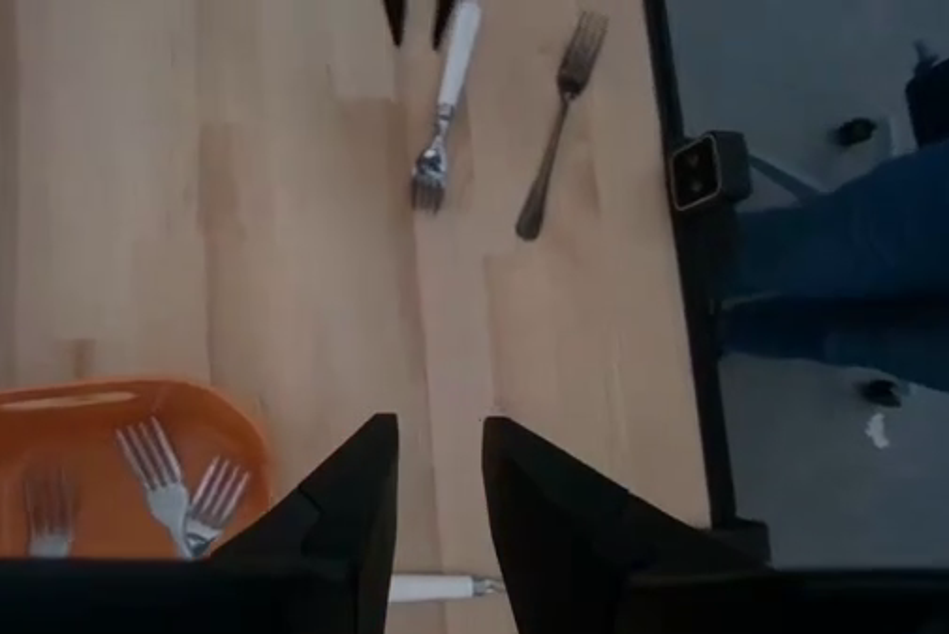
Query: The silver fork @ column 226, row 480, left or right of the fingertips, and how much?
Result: 4.5 in left
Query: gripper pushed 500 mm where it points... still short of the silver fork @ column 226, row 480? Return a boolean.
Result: false
